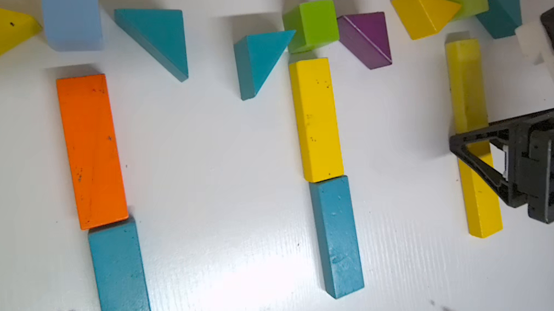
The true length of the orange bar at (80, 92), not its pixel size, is 0.088 metres.
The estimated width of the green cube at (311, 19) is 0.034 metres.
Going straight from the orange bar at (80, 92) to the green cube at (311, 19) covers 0.164 metres.
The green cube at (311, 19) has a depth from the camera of 0.270 metres.
